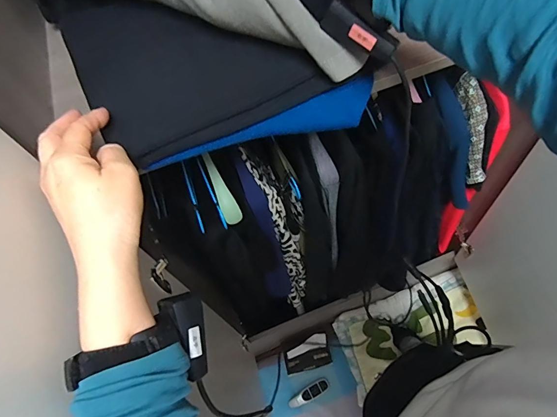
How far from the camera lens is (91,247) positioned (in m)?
0.275

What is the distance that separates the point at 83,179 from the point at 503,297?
1054 mm

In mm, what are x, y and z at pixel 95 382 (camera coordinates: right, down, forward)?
(-118, 113, 256)

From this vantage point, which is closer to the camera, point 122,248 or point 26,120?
point 122,248

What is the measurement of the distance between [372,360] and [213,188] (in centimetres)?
77.8

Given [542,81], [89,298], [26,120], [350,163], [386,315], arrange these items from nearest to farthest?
[542,81] → [89,298] → [26,120] → [350,163] → [386,315]

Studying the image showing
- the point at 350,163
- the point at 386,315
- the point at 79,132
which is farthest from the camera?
the point at 386,315

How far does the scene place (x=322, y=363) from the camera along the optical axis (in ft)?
3.926

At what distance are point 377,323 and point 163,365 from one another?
3.360 ft

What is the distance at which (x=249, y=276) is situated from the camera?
884 millimetres

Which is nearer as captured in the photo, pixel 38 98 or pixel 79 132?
pixel 79 132

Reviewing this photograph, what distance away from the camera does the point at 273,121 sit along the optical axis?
405 millimetres

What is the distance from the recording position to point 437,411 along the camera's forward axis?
33.0 centimetres

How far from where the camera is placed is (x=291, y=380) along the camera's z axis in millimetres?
1199

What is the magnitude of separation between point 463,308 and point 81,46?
122.2cm

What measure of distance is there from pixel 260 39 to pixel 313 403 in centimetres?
112.4

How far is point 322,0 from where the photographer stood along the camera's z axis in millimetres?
342

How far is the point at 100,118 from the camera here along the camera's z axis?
342 millimetres

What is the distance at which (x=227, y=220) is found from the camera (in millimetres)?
667

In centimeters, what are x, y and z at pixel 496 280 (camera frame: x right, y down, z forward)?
(59.4, 19.7, 97.9)

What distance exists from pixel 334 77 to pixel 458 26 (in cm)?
13.4

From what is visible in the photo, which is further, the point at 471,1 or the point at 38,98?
the point at 38,98

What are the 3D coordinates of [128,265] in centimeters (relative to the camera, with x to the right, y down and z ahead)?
(-10.7, 4.1, 28.3)
